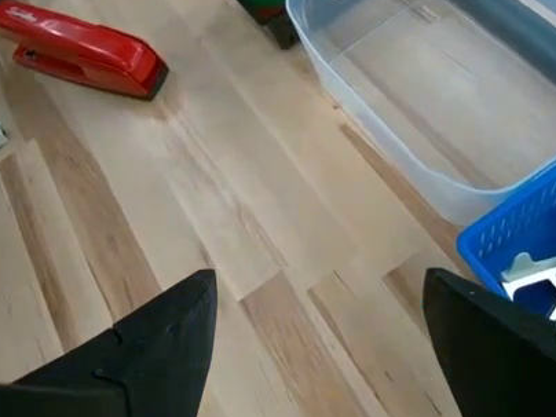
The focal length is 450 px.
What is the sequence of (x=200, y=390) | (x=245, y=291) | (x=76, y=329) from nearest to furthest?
(x=200, y=390) < (x=245, y=291) < (x=76, y=329)

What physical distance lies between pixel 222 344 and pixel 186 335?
23.7 cm

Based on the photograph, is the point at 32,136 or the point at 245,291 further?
the point at 32,136

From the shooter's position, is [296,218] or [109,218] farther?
[109,218]

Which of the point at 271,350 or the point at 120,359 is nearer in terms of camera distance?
the point at 120,359

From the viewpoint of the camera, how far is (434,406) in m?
0.261

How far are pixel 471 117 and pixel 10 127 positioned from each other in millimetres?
419

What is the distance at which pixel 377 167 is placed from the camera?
325mm

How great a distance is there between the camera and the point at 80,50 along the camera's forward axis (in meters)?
0.381

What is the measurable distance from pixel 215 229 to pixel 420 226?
0.150 meters

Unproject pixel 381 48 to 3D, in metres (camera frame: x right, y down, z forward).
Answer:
(0.085, -0.130, 0.358)

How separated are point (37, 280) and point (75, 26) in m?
0.218

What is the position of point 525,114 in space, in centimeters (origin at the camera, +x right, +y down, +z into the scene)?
(17.5, -6.6, 30.9)

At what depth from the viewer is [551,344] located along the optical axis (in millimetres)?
66

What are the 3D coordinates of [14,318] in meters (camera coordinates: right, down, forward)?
(-0.212, 0.088, 0.357)

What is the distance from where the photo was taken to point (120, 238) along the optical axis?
358 mm

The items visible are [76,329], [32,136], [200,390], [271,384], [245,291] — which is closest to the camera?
[200,390]

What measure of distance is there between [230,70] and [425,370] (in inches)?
11.21

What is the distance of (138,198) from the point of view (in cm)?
36.8

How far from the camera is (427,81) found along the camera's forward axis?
338 millimetres

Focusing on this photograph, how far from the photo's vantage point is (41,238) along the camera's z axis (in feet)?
1.241

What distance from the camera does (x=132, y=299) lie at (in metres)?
0.336

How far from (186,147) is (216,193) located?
5.3 centimetres
